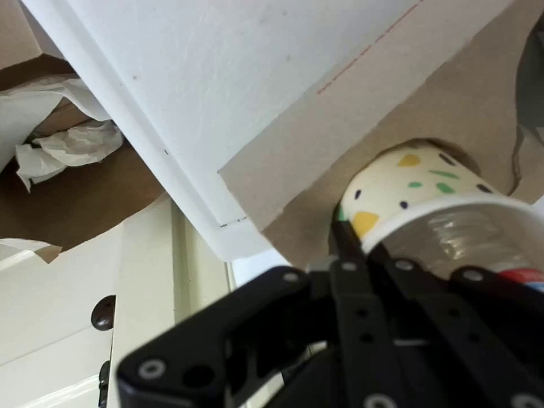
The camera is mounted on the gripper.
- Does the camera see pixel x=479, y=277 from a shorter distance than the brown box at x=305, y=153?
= yes
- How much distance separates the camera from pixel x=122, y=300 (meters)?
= 0.546
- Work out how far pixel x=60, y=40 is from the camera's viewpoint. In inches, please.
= 9.3
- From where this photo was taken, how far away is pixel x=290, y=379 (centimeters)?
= 8.6
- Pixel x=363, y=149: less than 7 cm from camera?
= no
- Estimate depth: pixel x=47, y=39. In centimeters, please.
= 35.0
